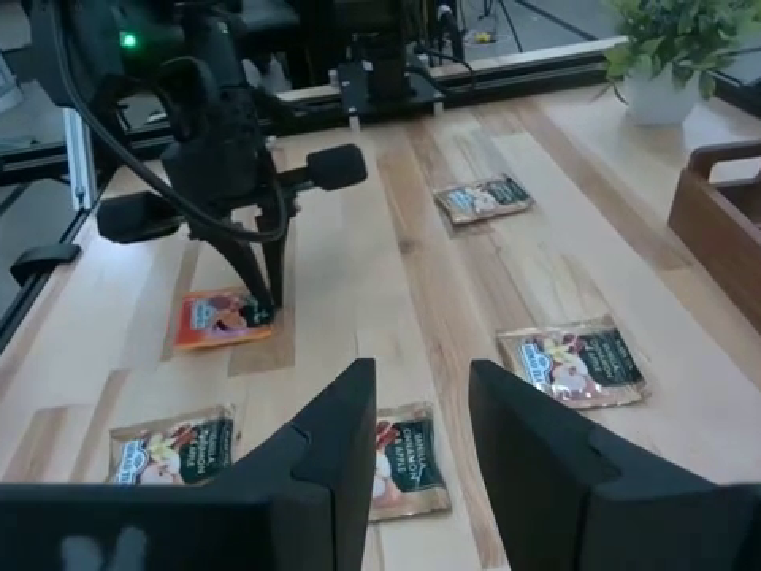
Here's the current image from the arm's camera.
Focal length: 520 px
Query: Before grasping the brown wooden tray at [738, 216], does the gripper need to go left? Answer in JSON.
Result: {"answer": false}
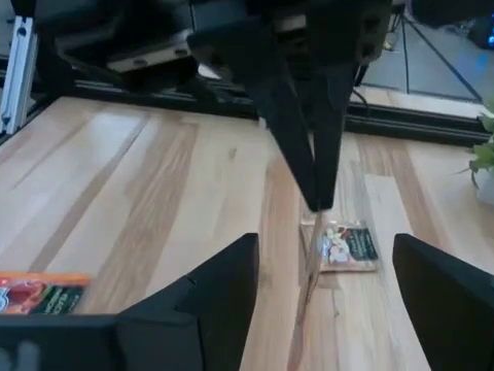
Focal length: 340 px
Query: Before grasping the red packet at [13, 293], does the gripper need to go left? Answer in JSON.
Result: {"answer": true}
